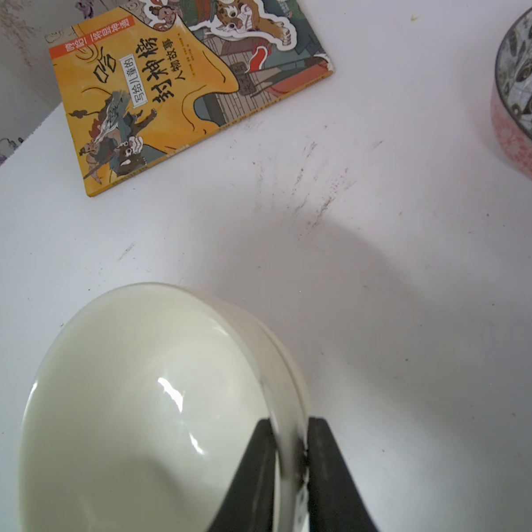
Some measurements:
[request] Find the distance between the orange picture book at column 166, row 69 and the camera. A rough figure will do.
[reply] 27 cm
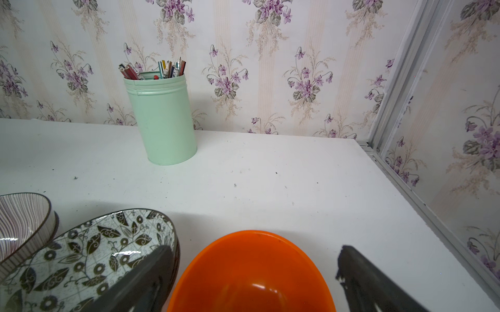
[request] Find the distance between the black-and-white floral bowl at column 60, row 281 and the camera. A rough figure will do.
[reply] 15 cm
